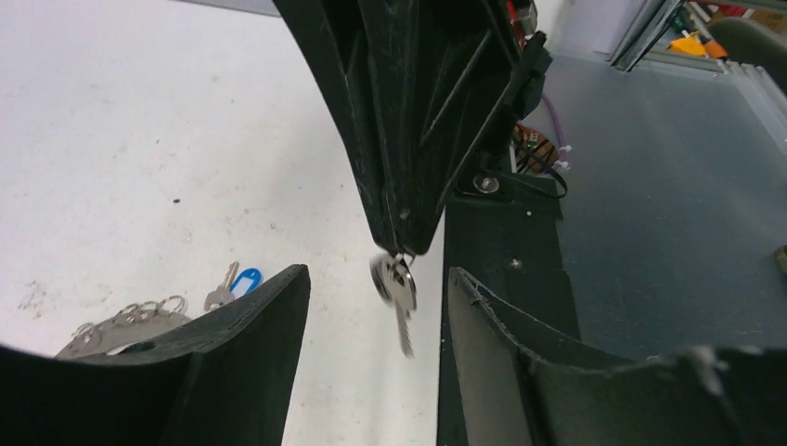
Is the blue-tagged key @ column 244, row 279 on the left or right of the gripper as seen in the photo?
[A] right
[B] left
[B]
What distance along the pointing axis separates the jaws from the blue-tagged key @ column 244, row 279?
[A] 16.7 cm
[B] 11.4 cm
[B]
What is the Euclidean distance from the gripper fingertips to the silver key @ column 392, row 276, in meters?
0.007 m
